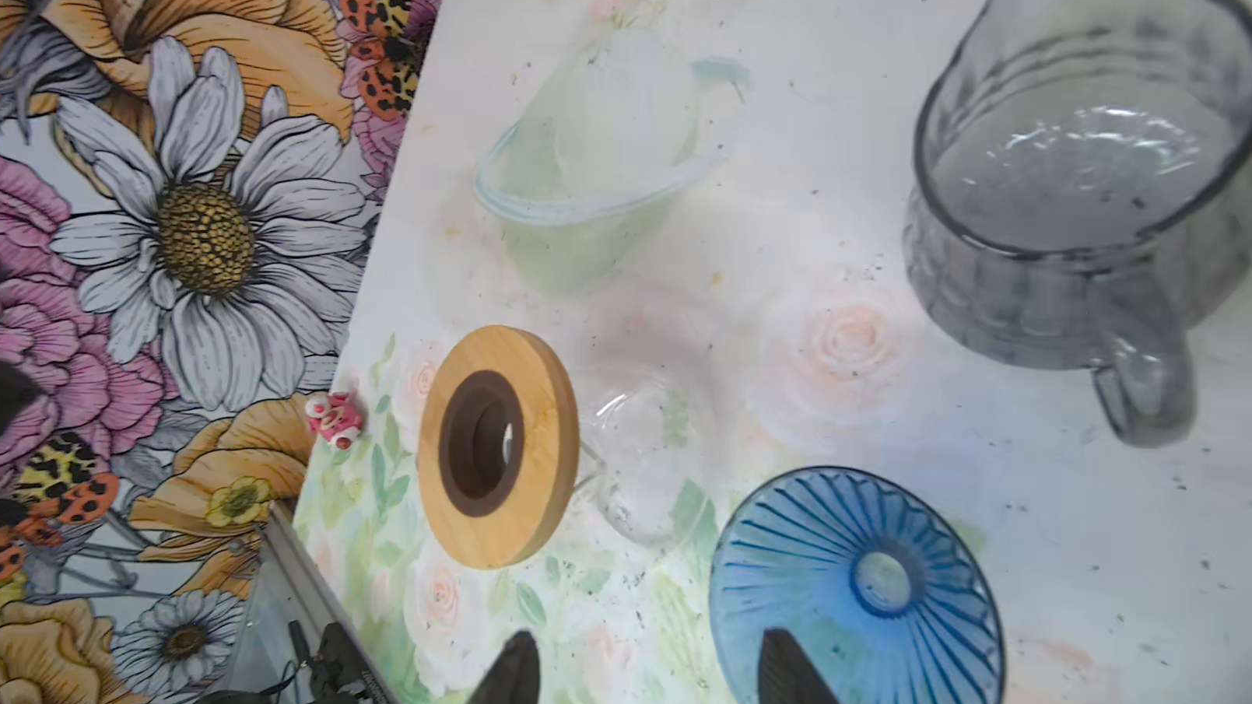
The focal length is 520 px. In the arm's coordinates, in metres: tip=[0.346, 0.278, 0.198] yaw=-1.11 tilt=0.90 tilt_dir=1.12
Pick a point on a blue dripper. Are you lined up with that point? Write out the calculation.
Blue dripper: pixel (855, 611)
Where the gripper would land, going straight down: (880, 548)
Error right in the image ≈ -0.016 m
Error up in the image ≈ -0.028 m
Image right, in the arm's axes = (cos(yaw), sin(yaw)) = (cos(-1.11), sin(-1.11)) = (0.445, -0.896)
Image up, in the arm's axes = (-sin(yaw), cos(yaw)) = (0.896, 0.445)
Move = error right · image right + error up · image up = -0.016 · (0.445, -0.896) + (-0.028) · (0.896, 0.445) = (-0.032, 0.002) m
New position = tip + move = (0.346, 0.278) + (-0.032, 0.002) = (0.314, 0.280) m
Length of the move = √((-0.032)² + 0.002²) = 0.032 m
Lined up (within 0.02 m)? 0.032 ≥ 0.02, so no
